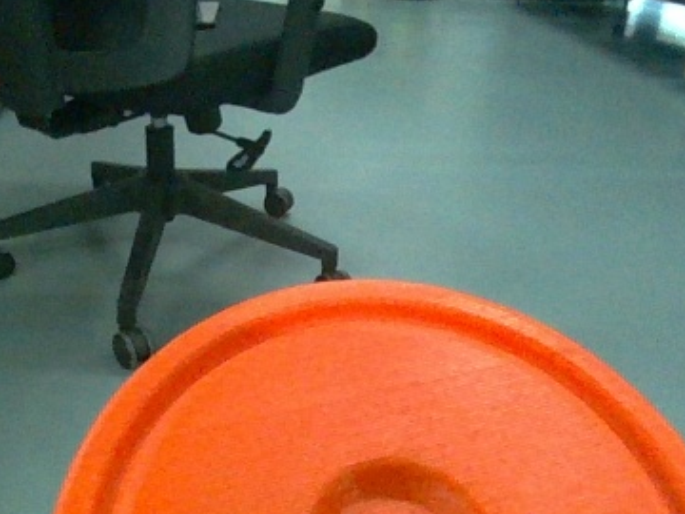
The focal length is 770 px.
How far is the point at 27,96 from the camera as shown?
3.380ft

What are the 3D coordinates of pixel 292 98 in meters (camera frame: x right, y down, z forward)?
(-0.076, -0.227, 1.122)

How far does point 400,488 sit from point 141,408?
0.024m

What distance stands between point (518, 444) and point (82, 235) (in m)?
1.512

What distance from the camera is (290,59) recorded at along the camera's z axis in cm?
109.8

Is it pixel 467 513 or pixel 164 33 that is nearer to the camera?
pixel 467 513

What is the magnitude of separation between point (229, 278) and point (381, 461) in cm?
131.2

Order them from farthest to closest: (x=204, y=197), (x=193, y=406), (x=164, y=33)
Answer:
(x=204, y=197), (x=164, y=33), (x=193, y=406)

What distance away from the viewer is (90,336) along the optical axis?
116.3 cm

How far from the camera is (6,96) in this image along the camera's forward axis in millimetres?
1063

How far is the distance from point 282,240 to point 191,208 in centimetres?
16.8

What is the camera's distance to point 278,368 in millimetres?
68

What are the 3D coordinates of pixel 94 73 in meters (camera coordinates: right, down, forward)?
(-0.332, -0.245, 1.012)

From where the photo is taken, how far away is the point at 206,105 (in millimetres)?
1067

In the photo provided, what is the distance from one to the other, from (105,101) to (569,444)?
1.088 m

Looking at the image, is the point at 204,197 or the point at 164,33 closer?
the point at 164,33

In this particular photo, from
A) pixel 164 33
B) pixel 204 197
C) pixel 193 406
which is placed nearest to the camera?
pixel 193 406

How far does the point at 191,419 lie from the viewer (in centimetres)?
6.7

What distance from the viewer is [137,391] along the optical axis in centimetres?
6.6

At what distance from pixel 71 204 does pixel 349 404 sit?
132.3 centimetres

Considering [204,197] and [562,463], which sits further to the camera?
[204,197]

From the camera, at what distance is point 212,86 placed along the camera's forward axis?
3.450ft

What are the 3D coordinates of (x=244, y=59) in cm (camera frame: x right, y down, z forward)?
(-13.8, -27.1, 107.4)
